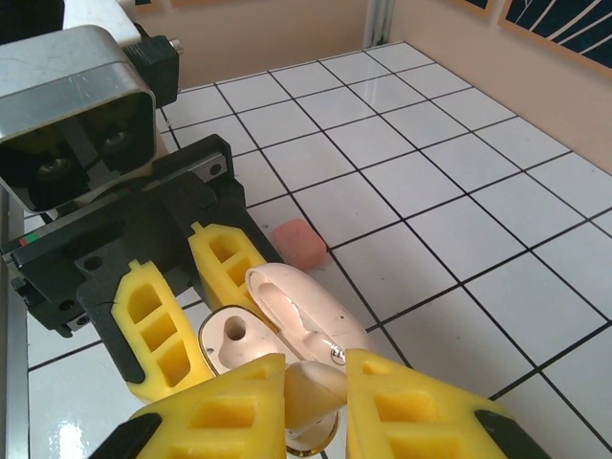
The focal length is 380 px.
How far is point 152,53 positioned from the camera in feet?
0.36

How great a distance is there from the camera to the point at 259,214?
1.465 feet

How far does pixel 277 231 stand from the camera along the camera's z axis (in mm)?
408

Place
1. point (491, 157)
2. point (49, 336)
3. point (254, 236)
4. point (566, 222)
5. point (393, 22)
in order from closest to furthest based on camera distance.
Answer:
point (254, 236)
point (49, 336)
point (566, 222)
point (491, 157)
point (393, 22)

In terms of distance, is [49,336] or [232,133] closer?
[49,336]

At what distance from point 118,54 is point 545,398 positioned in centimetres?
37.9

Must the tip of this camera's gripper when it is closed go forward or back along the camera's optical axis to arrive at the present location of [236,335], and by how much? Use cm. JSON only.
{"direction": "forward", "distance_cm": 3.3}

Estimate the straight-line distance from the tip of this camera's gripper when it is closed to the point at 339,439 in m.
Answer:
0.24

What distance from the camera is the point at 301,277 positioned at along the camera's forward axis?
0.12 m

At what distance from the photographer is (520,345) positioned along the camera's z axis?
1.129 ft

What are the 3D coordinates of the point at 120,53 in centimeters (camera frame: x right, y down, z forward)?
(-4.8, -4.7, 9.7)

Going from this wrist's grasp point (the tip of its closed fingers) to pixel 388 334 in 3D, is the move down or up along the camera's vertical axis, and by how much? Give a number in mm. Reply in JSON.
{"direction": "down", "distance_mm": 59}

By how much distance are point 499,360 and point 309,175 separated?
299mm

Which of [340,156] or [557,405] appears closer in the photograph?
[557,405]

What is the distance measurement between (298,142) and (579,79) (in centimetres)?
38.4

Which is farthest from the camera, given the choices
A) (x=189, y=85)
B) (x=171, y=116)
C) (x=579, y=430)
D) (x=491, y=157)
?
(x=189, y=85)

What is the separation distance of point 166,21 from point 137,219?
60.6 centimetres

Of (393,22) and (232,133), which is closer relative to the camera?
(232,133)

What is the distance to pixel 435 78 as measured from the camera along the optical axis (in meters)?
0.67

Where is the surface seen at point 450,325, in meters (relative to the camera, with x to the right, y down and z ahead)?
(0.138, 0.087, 0.357)

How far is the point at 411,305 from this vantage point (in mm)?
370

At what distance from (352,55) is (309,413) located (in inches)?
29.35

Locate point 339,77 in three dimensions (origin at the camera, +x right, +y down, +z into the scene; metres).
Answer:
(0.060, -0.275, 0.665)

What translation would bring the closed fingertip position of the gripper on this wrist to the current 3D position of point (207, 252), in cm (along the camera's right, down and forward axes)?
(-3.8, -2.7, 4.6)

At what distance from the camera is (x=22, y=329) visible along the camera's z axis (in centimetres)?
34.9

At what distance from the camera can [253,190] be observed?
474mm
